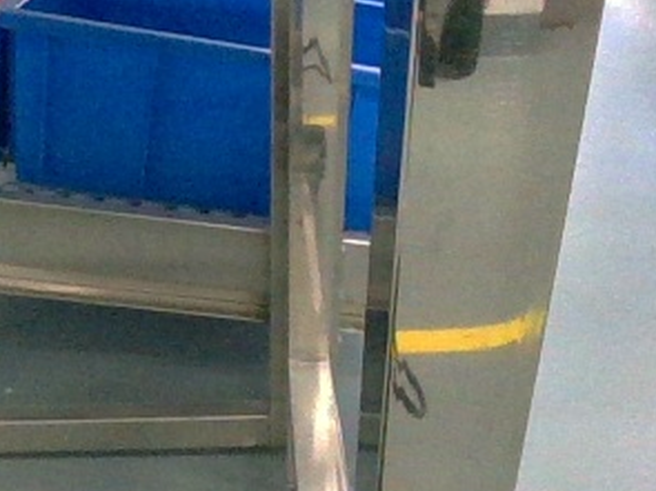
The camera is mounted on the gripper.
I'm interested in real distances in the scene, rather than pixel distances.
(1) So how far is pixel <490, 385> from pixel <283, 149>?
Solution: 22.7 inches
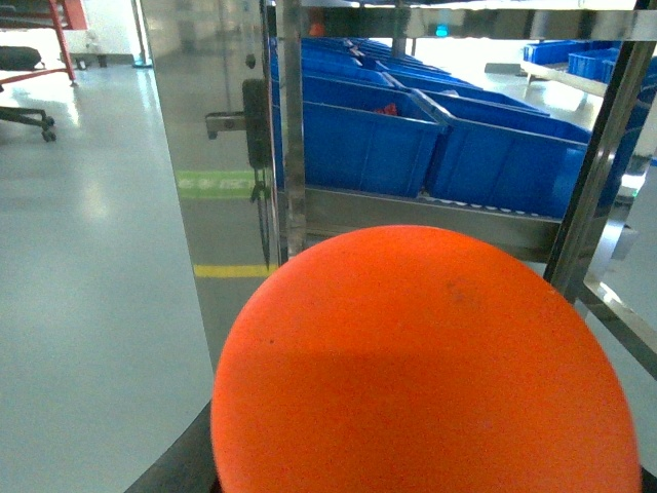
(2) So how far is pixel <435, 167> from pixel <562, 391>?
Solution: 33.3 inches
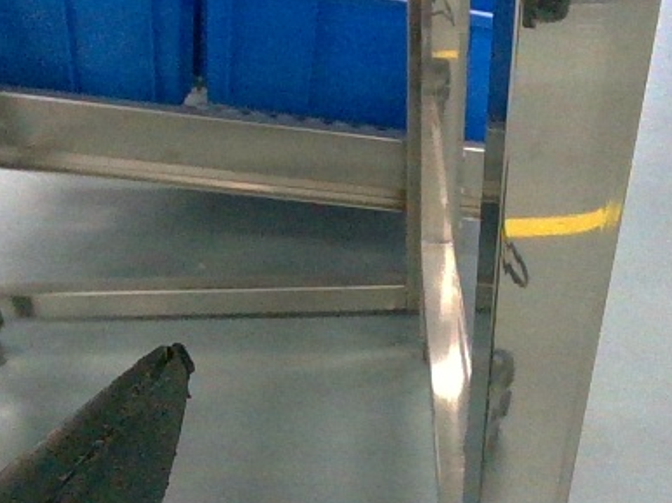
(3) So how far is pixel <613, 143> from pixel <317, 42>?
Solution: 27.6 inches
